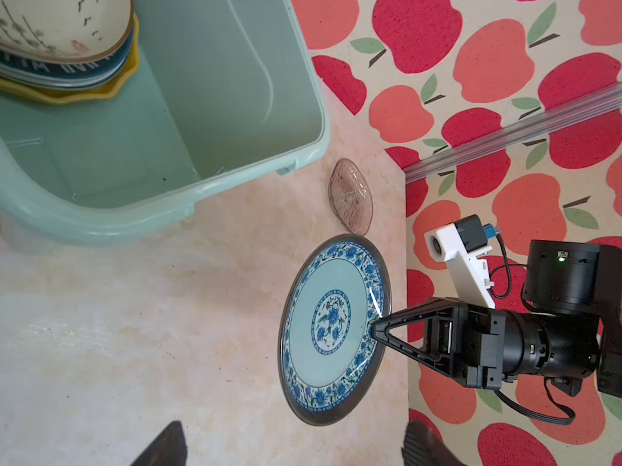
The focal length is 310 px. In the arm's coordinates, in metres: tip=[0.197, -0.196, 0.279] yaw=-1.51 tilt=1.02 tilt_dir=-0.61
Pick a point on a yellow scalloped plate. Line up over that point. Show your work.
Yellow scalloped plate: at (102, 92)
Going straight down, the gripper lands at: (75, 379)
Error right in the image ≈ -0.023 m, ignoring height (the point only appears right of the landing spot because of the viewpoint)
Error up in the image ≈ 0.251 m
Image right, in the arm's axes = (cos(yaw), sin(yaw)) = (cos(-1.51), sin(-1.51)) = (0.061, -0.998)
Image up, in the arm's axes = (-sin(yaw), cos(yaw)) = (0.998, 0.061)
Move = error right × image right + error up × image up = -0.023 × (0.061, -0.998) + 0.251 × (0.998, 0.061) = (0.249, 0.038) m
New position = tip + move = (0.197, -0.196) + (0.249, 0.038) = (0.446, -0.158) m
Length of the move = √(0.249² + 0.038²) = 0.252 m
Lined up to begin with (within 0.02 m)? 0.252 ≥ 0.02, so no
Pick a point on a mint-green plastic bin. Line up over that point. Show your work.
Mint-green plastic bin: at (89, 173)
Going straight down, the gripper lands at: (75, 379)
Error right in the image ≈ -0.017 m, ignoring height (the point only appears right of the landing spot because of the viewpoint)
Error up in the image ≈ 0.181 m
Image right, in the arm's axes = (cos(yaw), sin(yaw)) = (cos(-1.51), sin(-1.51)) = (0.061, -0.998)
Image up, in the arm's axes = (-sin(yaw), cos(yaw)) = (0.998, 0.061)
Move = error right × image right + error up × image up = -0.017 × (0.061, -0.998) + 0.181 × (0.998, 0.061) = (0.180, 0.028) m
New position = tip + move = (0.197, -0.196) + (0.180, 0.028) = (0.377, -0.168) m
Length of the move = √(0.180² + 0.028²) = 0.182 m
Lined up to begin with (within 0.02 m)? 0.182 ≥ 0.02, so no
